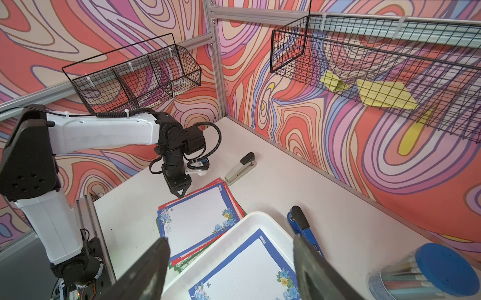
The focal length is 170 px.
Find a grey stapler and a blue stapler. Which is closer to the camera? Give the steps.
Grey stapler: at (246, 165), depth ≈ 66.8 cm
Blue stapler: at (296, 218), depth ≈ 49.5 cm
Comparison: 49.5 < 66.8
Closer: blue stapler
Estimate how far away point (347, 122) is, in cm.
53.9
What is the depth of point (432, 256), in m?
0.28
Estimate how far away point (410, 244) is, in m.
0.47
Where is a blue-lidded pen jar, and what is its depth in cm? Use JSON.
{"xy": [428, 267], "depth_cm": 27.4}
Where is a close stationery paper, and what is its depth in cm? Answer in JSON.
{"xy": [194, 219], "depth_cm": 57.5}
